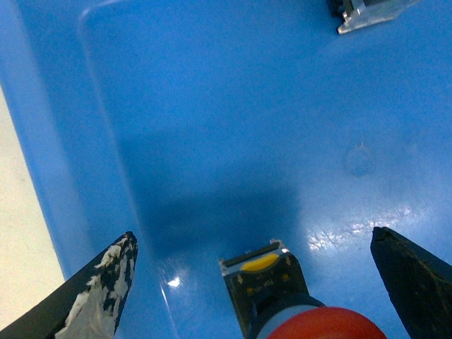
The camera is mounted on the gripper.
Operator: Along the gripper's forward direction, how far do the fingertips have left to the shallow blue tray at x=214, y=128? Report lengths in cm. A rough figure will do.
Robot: about 6 centimeters
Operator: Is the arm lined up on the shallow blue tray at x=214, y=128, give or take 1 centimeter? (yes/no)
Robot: no
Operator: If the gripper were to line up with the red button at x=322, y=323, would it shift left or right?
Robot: right
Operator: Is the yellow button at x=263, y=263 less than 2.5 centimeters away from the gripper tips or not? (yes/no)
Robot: yes
